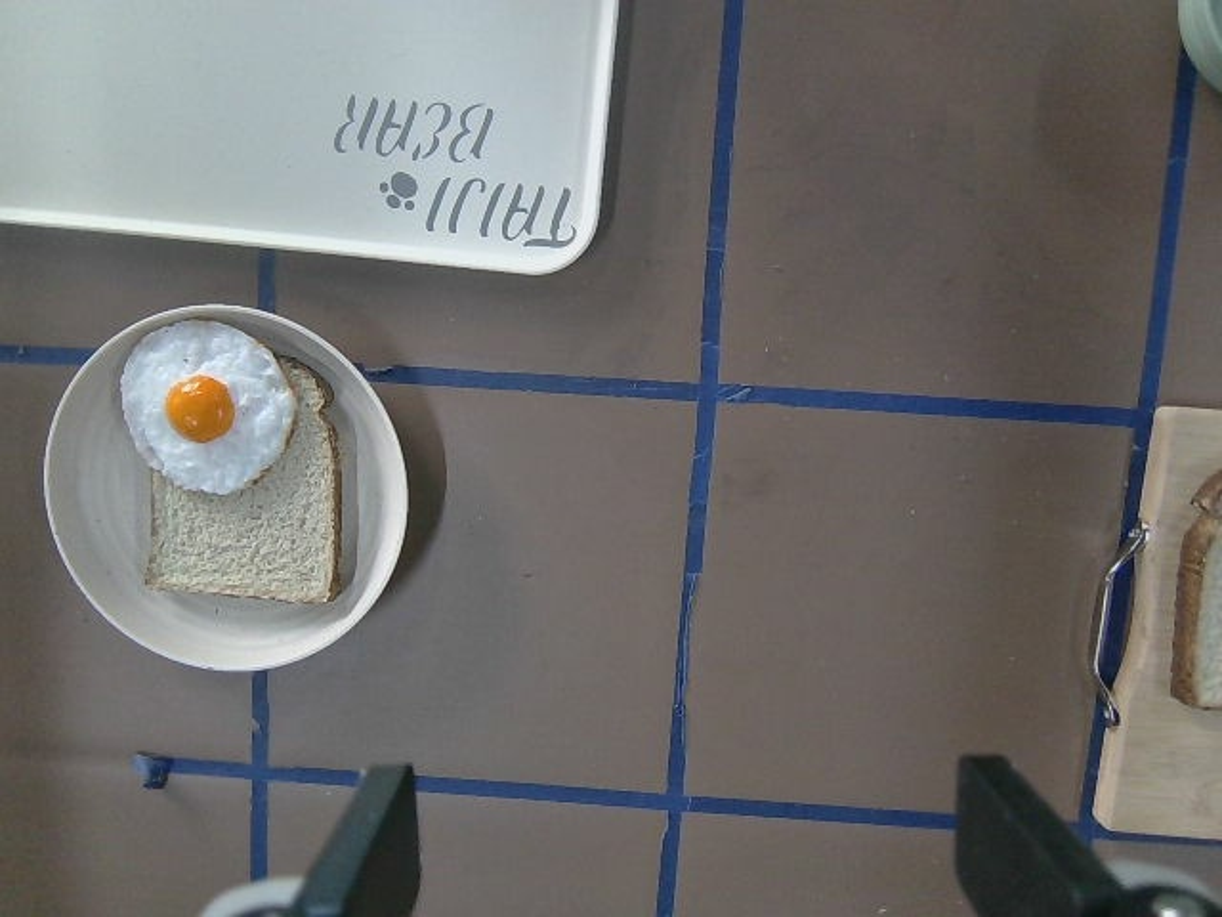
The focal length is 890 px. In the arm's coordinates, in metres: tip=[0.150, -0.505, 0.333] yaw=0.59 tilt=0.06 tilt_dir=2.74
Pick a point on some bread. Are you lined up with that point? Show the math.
Bread: at (1194, 572)
Going straight down, the gripper lands at: (657, 524)
Offset right in the picture ≈ 0.280 m
Offset up in the picture ≈ -0.026 m
Picture right, in the arm's axes = (cos(yaw), sin(yaw)) = (cos(0.59), sin(0.59)) = (0.831, 0.556)
Picture up, in the arm's axes = (-sin(yaw), cos(yaw)) = (-0.556, 0.831)
Move = offset right · picture right + offset up · picture up = 0.280 · (0.831, 0.556) + (-0.026) · (-0.556, 0.831) = (0.247, 0.134) m
Goal = tip + move = (0.150, -0.505) + (0.247, 0.134) = (0.397, -0.371) m
Distance to move = √(0.247² + 0.134²) = 0.281 m
Lined up (within 0.02 m)? 0.281 ≥ 0.02, so no
